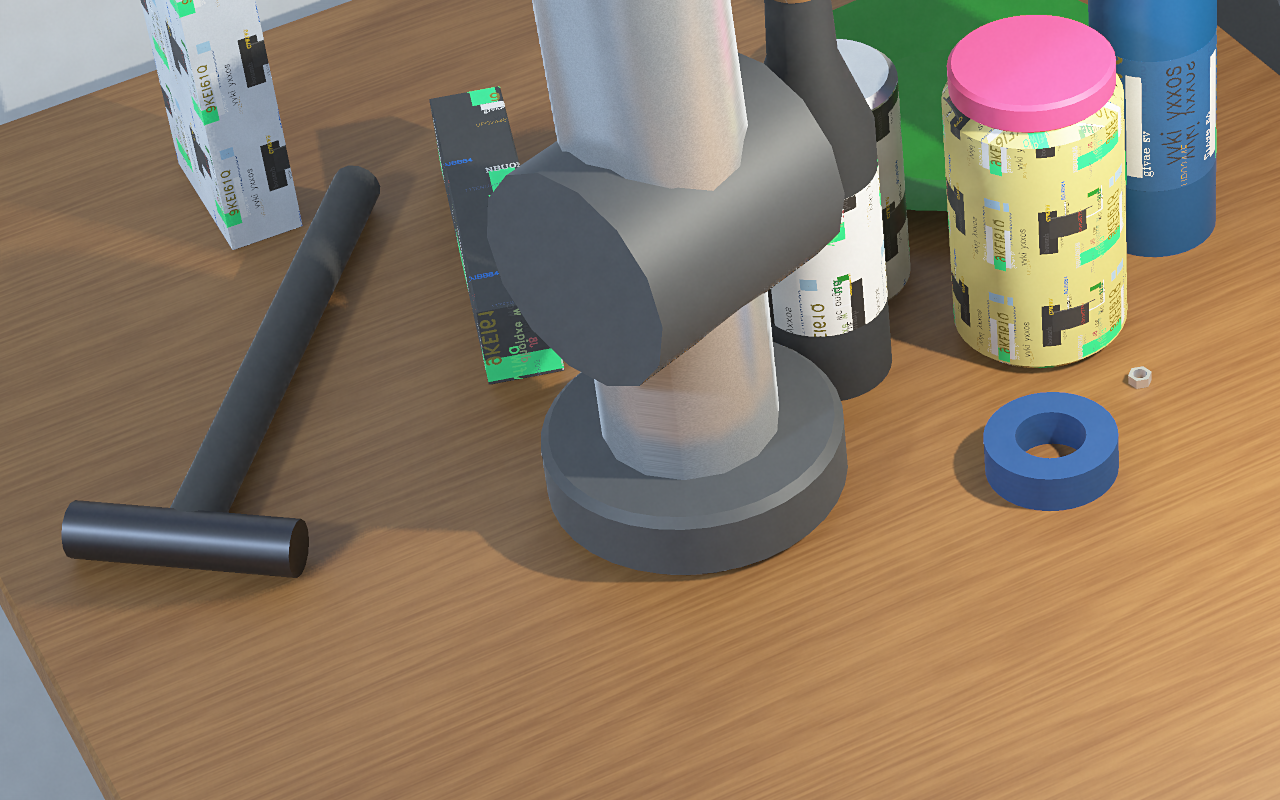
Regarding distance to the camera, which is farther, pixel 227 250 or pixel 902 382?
pixel 227 250

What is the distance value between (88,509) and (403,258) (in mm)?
245

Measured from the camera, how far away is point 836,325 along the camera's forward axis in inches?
62.26

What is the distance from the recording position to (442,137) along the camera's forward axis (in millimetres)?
1730

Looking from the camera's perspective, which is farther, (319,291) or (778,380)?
(319,291)

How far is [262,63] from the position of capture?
1.695m

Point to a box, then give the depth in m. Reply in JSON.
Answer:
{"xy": [468, 186], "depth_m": 1.695}

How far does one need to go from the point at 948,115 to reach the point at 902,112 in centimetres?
22.8

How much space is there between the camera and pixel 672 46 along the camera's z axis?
1.387m

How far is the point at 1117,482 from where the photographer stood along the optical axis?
1546 mm

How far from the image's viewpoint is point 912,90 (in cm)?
179.2

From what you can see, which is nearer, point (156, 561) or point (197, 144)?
point (156, 561)

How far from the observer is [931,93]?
1788 millimetres

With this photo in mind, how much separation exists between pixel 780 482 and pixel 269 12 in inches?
23.30

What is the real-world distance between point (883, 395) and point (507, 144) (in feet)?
0.807

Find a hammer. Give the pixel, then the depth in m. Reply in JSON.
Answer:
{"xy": [239, 427], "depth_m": 1.604}

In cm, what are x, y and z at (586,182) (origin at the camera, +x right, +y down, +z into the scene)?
(-2.2, -9.0, 141.8)

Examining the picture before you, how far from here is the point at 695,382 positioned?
4.892 feet

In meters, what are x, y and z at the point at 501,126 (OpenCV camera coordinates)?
(-0.070, -0.138, 1.732)
